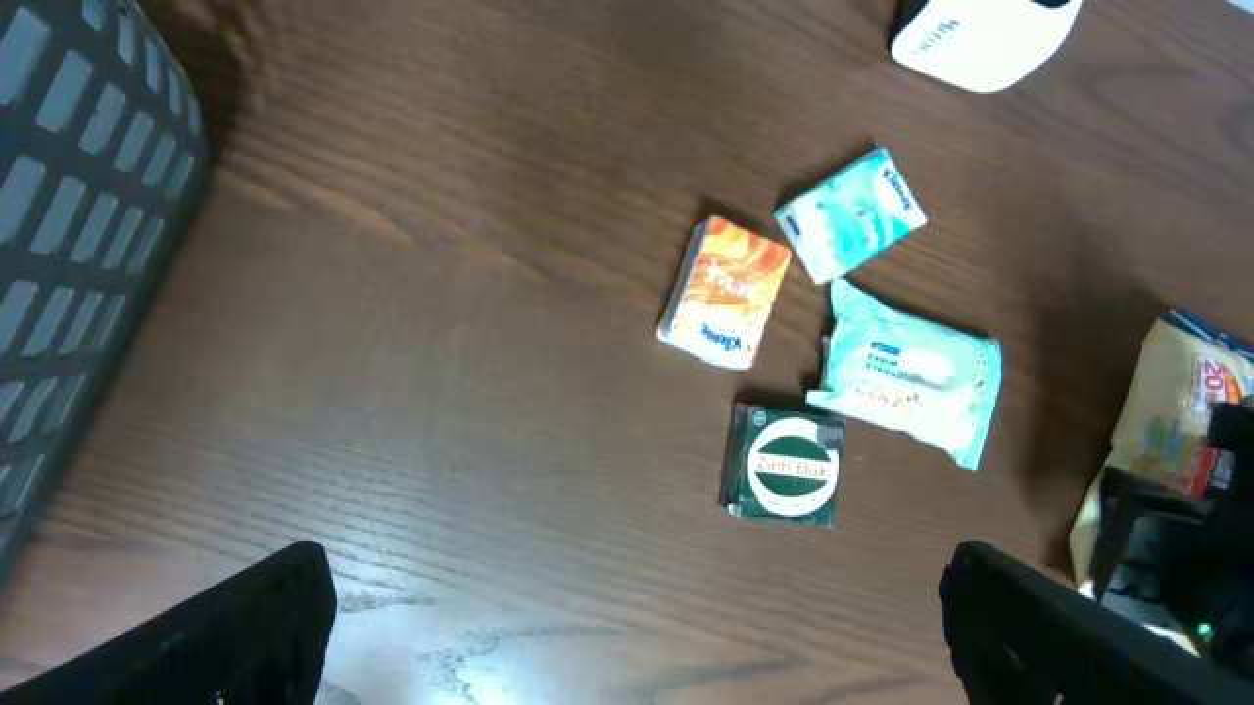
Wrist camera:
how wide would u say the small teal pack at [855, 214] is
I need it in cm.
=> 5.2cm
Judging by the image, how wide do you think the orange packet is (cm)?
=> 5.5cm
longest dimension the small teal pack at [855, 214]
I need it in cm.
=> 7.6cm
